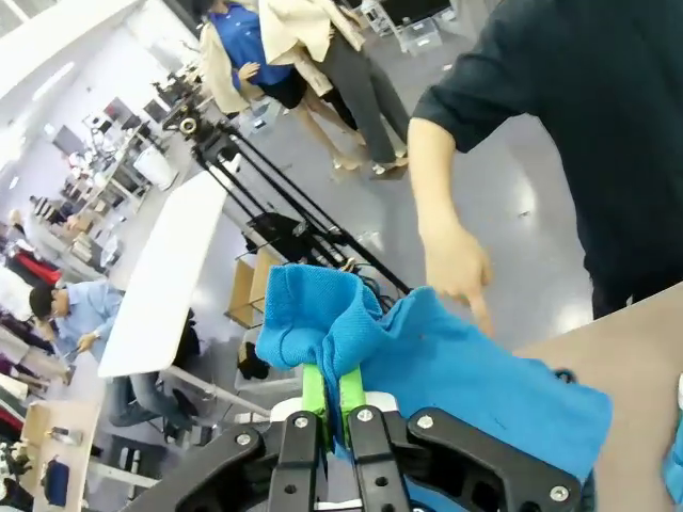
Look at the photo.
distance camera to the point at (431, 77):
3.00 meters
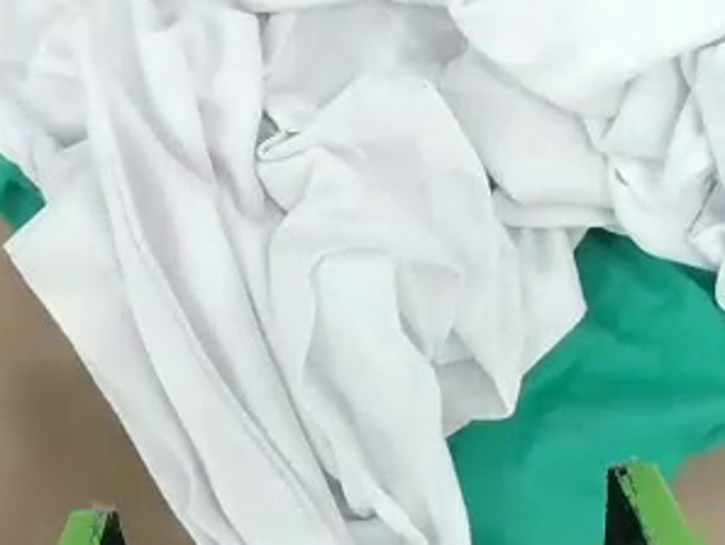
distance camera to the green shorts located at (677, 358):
0.30 meters
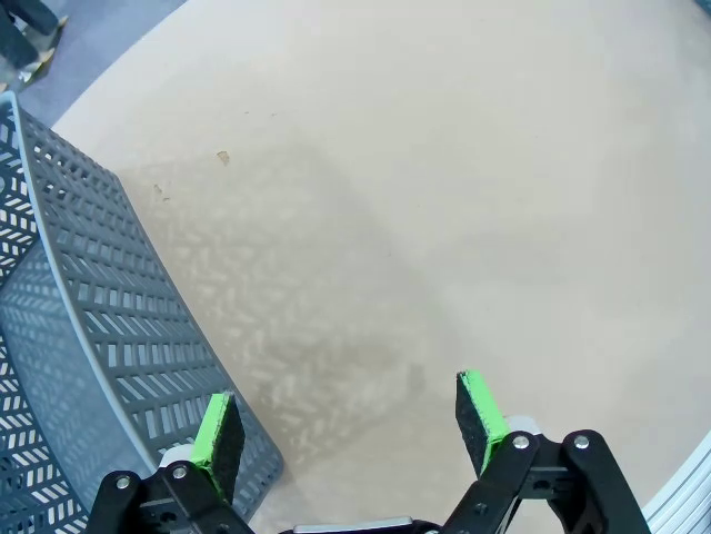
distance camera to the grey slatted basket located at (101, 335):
0.15 meters
